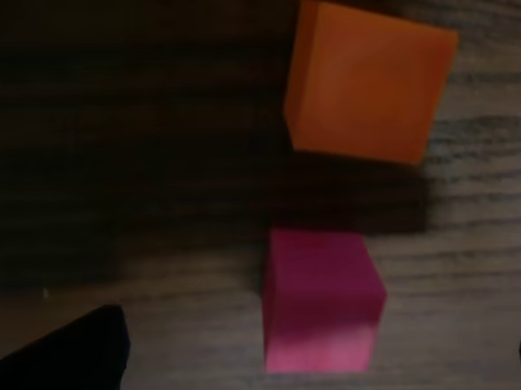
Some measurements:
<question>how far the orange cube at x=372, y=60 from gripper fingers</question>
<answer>0.063 m</answer>
